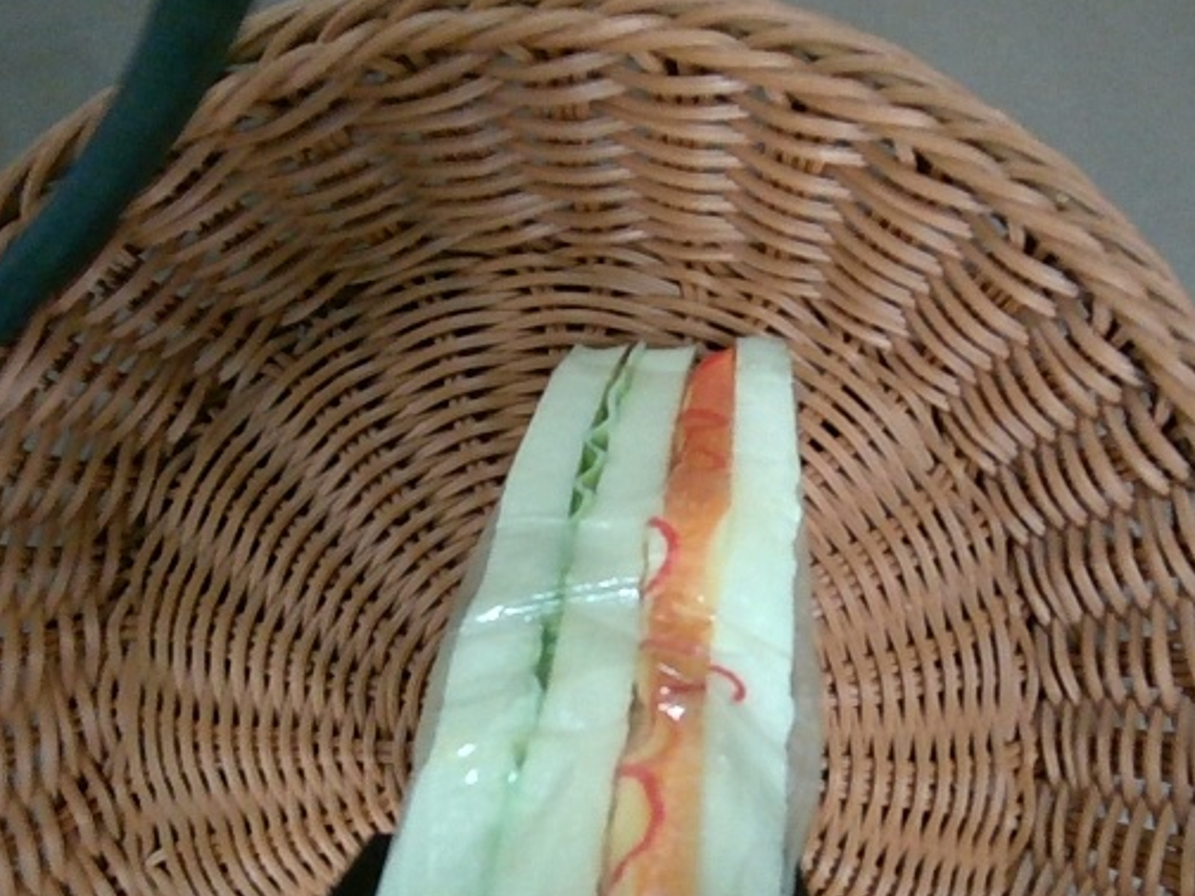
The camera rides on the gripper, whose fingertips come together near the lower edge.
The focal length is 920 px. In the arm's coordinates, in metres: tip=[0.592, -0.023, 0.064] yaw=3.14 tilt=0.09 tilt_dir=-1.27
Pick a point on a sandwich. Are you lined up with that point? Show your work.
Sandwich: pixel (628, 780)
Spot straight below the gripper: (586, 873)
Gap right in the picture ≈ 0.010 m
Gap up in the picture ≈ 0.031 m
Picture right, in the arm's axes = (cos(yaw), sin(yaw)) = (cos(3.14), sin(3.14)) = (-1.000, 0.002)
Picture up, in the arm's axes = (-sin(yaw), cos(yaw)) = (-0.002, -1.000)
Move = gap right × picture right + gap up × picture up = 0.010 × (-1.000, 0.002) + 0.031 × (-0.002, -1.000) = (-0.010, -0.031) m
Goal = tip + move = (0.592, -0.023) + (-0.010, -0.031) = (0.582, -0.054) m
Length of the move = √((-0.010)² + (-0.031)²) = 0.033 m
Lined up (within 0.02 m)? 0.033 ≥ 0.02, so no
